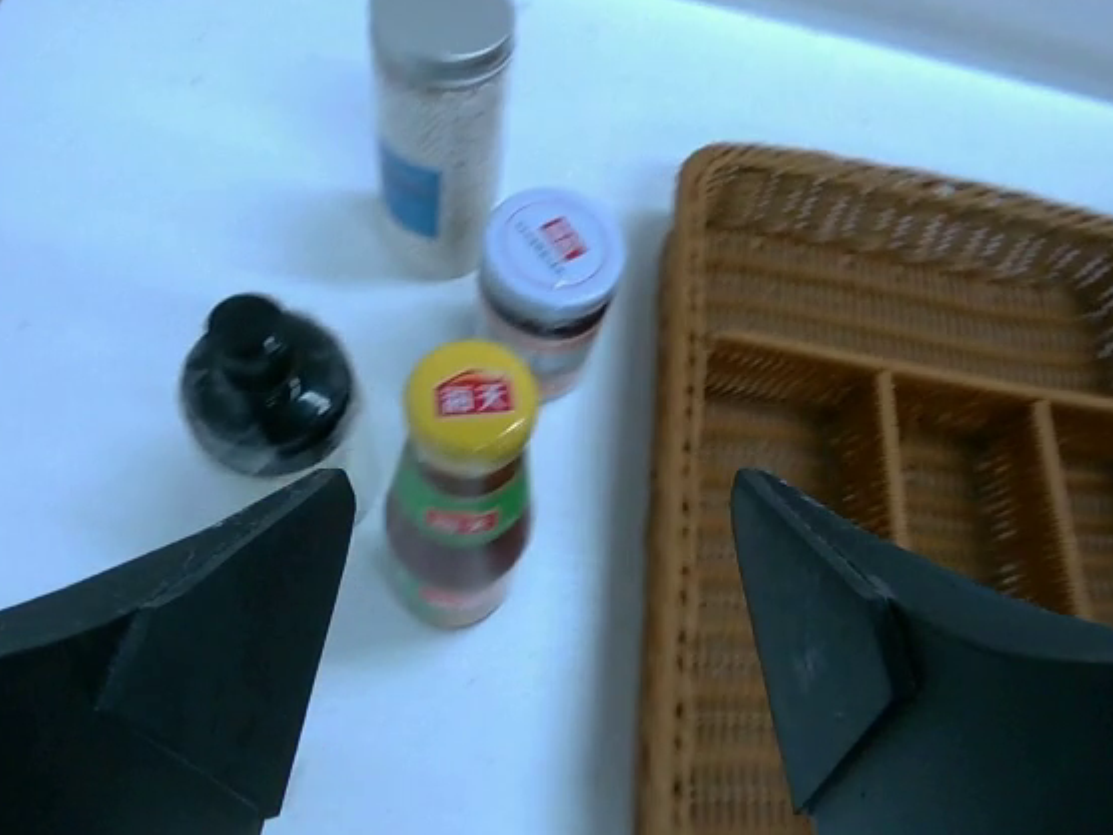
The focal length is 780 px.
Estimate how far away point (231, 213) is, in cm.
42.3
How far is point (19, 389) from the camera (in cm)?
36.4
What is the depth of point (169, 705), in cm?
8.4
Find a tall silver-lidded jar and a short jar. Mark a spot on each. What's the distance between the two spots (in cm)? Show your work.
Tall silver-lidded jar: at (443, 19), depth ≈ 30.3 cm
Short jar: at (553, 255), depth ≈ 32.9 cm
Gap across the image ≈ 9.7 cm
Depth gap = 32.9 - 30.3 = 2.6 cm
Total distance = sqrt(gap across the image^2 + depth gap^2) = sqrt(9.7^2 + 2.6^2) = 10.0 cm
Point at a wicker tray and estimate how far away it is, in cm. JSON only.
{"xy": [839, 359], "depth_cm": 37.0}
